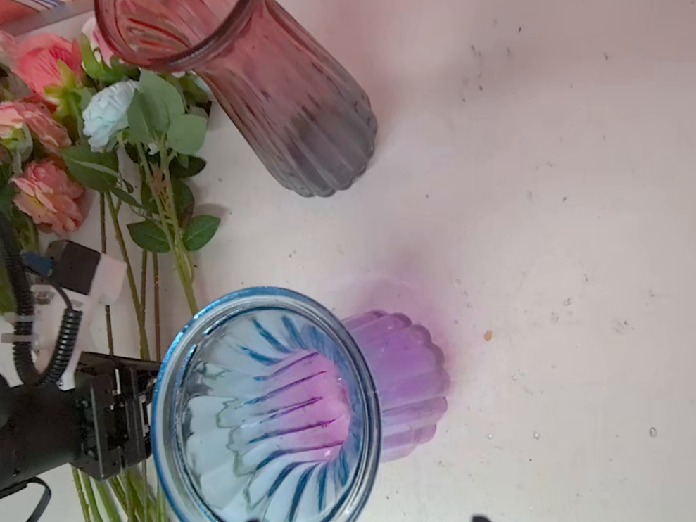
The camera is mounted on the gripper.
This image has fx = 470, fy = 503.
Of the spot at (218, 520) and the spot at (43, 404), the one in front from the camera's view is the spot at (218, 520).
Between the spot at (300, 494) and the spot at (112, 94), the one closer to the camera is the spot at (300, 494).
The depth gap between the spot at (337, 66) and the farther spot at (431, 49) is 74 mm.
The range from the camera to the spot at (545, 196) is 372 mm.
